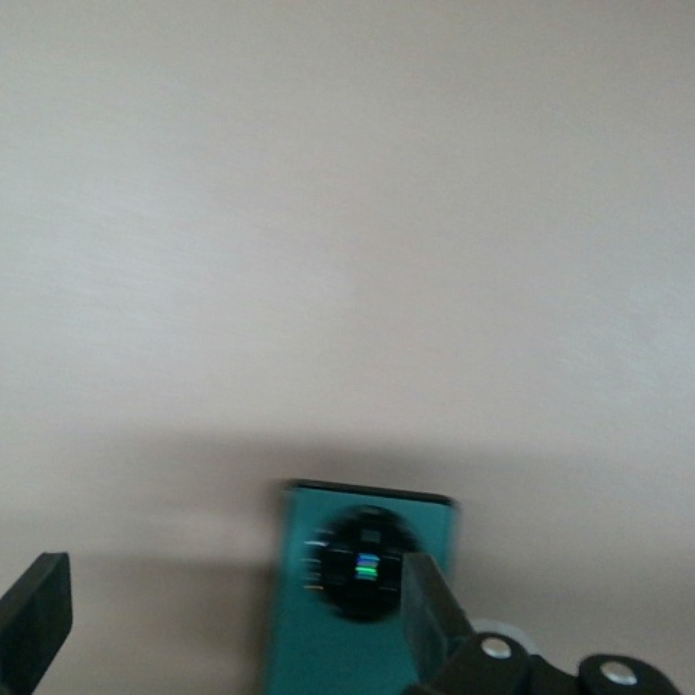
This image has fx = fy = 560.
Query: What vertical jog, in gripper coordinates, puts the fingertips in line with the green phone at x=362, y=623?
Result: Move 3.7 cm down.
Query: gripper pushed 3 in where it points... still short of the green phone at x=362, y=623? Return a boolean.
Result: false
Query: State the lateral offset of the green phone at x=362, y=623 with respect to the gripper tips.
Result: Around 4.2 cm right.
